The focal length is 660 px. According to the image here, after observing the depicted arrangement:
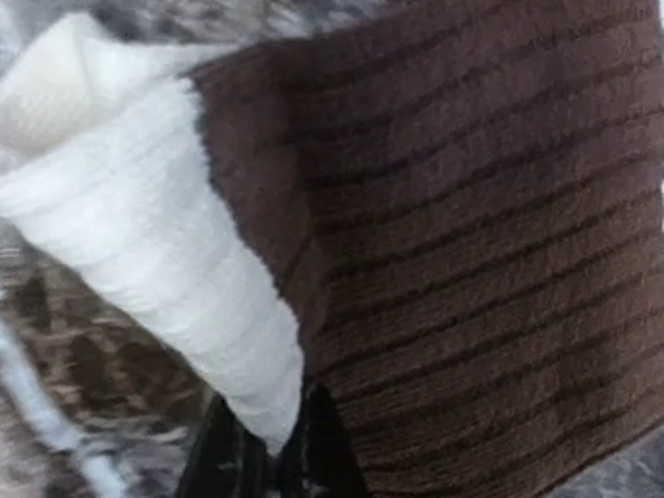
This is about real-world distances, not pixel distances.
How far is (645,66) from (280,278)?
0.199ft

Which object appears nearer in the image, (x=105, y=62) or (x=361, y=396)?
(x=105, y=62)

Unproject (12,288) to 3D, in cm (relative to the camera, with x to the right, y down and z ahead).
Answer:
(-4.2, 0.6, 8.0)

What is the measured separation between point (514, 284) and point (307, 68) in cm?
4.1

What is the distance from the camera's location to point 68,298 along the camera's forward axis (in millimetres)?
82

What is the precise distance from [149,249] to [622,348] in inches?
3.03

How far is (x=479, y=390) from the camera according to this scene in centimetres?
9.3

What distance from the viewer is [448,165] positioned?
8.2cm

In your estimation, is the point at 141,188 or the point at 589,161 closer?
the point at 141,188

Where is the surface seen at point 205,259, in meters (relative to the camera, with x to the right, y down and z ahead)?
(-0.013, 0.001, 0.067)

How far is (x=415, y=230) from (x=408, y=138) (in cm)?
1.2

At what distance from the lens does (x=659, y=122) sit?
9.0 cm

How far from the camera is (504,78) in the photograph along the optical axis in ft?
0.27

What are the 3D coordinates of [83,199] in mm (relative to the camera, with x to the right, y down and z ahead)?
(-23, -4, 59)

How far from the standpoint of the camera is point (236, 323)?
6.9cm

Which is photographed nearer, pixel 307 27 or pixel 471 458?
pixel 307 27

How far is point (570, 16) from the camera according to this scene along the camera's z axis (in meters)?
0.08

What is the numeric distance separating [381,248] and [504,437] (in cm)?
3.8

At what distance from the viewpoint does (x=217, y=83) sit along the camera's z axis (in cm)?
7.1

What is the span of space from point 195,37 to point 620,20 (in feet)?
0.19

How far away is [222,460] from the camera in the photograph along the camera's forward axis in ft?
0.21
